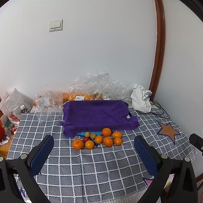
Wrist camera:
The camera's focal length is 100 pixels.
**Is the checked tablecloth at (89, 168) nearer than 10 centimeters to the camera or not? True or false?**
False

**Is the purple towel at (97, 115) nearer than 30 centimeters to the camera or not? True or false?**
False

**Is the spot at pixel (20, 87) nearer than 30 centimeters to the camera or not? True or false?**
False

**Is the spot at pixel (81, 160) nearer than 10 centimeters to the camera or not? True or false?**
False

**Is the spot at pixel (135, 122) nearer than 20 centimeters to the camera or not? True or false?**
False

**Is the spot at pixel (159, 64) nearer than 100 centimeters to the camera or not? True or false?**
True

